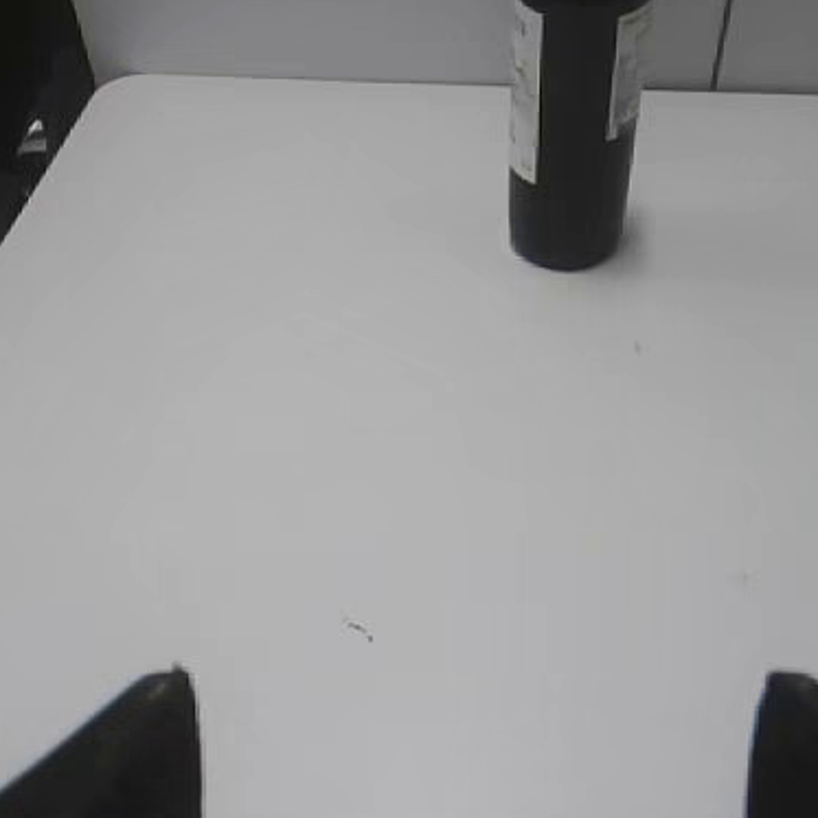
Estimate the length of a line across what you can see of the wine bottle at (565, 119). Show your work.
Real size ≈ 5.6 cm
Edges: (508, 117), (636, 122)
Size in pixels = √((636 − 508)² + (122 − 117)²) = 128 px
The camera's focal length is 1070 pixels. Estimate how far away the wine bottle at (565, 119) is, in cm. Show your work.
Distance from the camera = focal length × real size / size in pixels = 1070 × 5.6 / 128 = 46.8 cm
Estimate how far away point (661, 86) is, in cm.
65.5
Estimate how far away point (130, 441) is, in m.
0.44
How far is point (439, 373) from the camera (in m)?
0.48
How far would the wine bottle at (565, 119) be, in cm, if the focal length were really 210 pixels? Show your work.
Distance from the camera = focal length × real size / size in pixels = 210 × 5.6 / 128 = 9.2 cm
